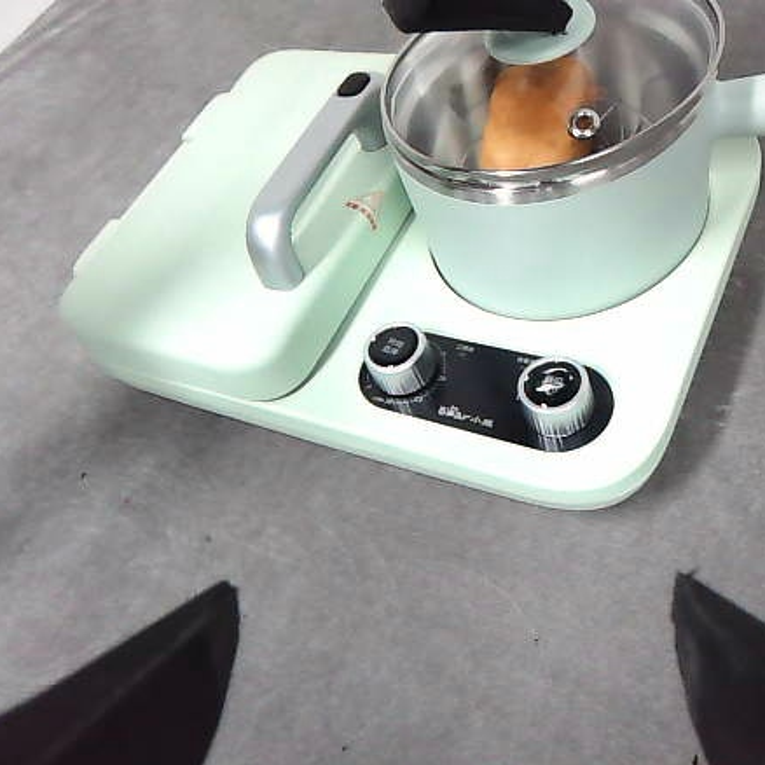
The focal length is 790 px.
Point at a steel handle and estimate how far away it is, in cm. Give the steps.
Pixel: (353, 112)
Edge pixels: (258, 273), (378, 74)
Span in pixels = √((378 − 258)² + (273 − 74)²) = 232 px
Actual span ≈ 13.0 cm
Distance from the camera = focal length × actual span / span in pixels = 790 × 13.0 / 232 = 44.3 cm
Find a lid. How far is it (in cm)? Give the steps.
Pixel: (500, 117)
Edge pixels: (383, 101), (699, 101)
Span in pixels = 699 − 383 = 316 px
Actual span ≈ 15.0 cm
Distance from the camera = focal length × actual span / span in pixels = 790 × 15.0 / 316 = 37.5 cm
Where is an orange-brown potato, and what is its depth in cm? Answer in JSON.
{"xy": [535, 96], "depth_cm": 36.5}
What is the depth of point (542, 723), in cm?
35.0
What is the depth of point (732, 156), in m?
0.430
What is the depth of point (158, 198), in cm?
49.3
